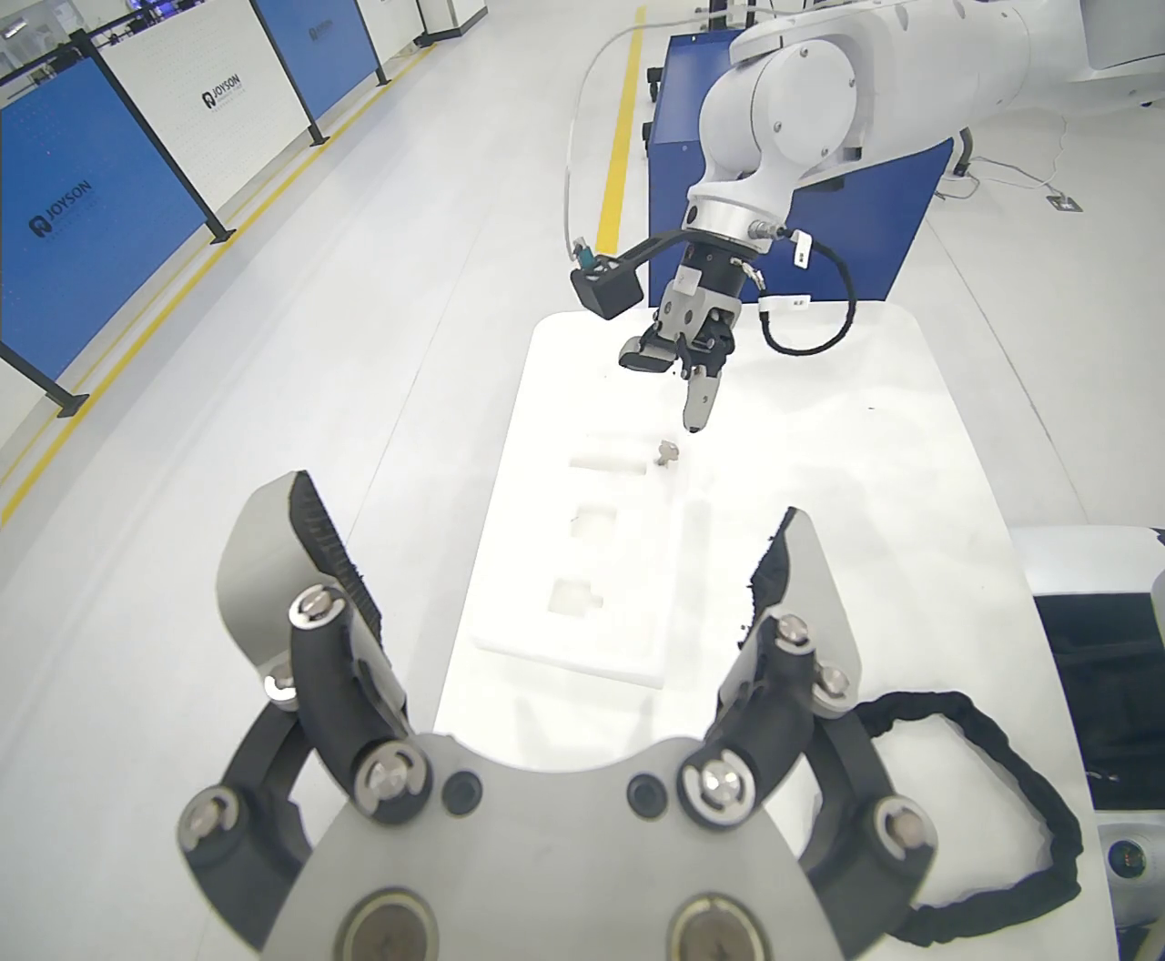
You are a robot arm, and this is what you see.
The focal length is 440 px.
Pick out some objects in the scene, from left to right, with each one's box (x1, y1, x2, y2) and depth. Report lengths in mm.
- white partition panel: [104, 0, 308, 209], 2459 mm
- blue partition panel: [258, 0, 377, 118], 3304 mm
- white partition panel: [358, 0, 423, 61], 4051 mm
- white foam tray: [473, 433, 687, 688], 463 mm
- blue partition panel: [648, 30, 952, 306], 616 mm

